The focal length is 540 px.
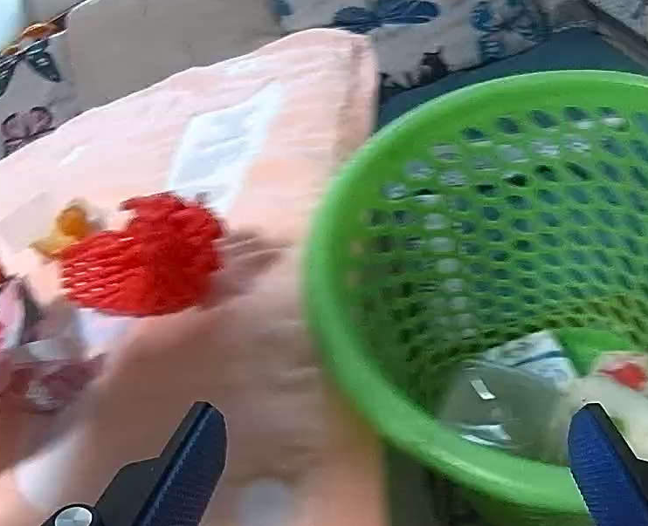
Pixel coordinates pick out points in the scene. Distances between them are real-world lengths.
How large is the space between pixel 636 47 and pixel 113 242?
3.535ft

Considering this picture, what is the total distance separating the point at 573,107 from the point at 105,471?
33.0cm

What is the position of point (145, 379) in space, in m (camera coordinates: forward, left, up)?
(0.243, 0.086, -0.054)

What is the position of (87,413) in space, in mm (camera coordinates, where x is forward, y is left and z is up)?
(240, 118, -72)

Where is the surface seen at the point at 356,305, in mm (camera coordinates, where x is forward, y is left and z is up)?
(247, -15, -20)

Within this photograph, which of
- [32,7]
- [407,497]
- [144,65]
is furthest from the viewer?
[32,7]

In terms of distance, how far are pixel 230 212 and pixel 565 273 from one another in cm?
25.3

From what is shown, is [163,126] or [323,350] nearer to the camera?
[323,350]

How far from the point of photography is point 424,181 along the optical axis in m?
0.320

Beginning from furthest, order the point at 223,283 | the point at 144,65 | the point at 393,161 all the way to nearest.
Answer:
the point at 144,65 > the point at 393,161 > the point at 223,283

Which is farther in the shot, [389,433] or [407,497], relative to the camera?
[407,497]

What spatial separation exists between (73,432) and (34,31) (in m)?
1.682

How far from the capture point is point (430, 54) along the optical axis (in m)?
1.105

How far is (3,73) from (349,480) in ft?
4.931

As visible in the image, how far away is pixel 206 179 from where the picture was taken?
383 millimetres

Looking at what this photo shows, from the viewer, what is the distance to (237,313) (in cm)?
25.3

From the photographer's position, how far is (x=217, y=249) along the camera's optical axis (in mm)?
255

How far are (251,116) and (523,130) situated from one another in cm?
23.3

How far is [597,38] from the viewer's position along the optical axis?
107.1cm

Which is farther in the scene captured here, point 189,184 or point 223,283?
point 189,184

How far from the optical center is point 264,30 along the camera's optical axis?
1157mm

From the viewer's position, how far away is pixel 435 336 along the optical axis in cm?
37.3

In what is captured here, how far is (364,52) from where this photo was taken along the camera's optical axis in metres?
0.518
